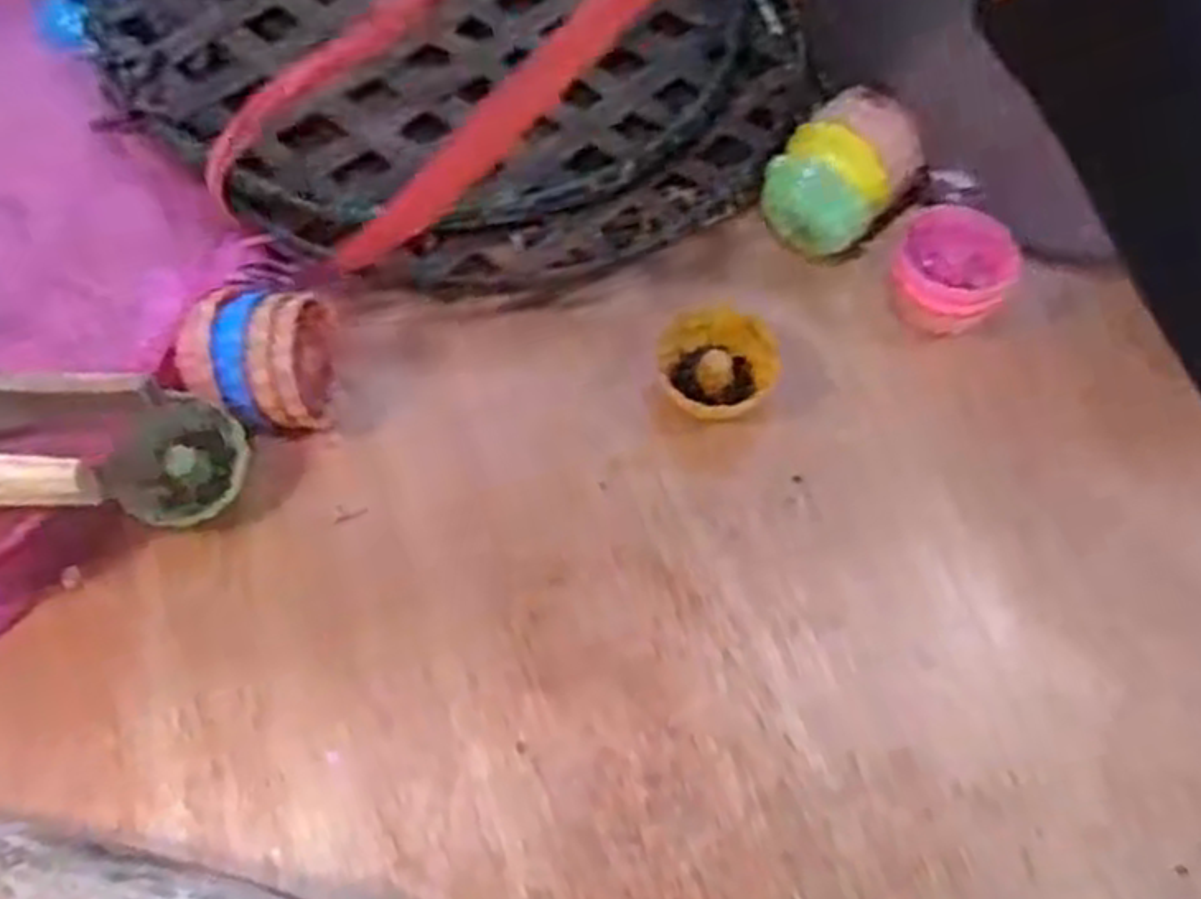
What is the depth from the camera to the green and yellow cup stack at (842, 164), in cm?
60.7
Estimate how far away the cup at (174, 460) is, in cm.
52.8
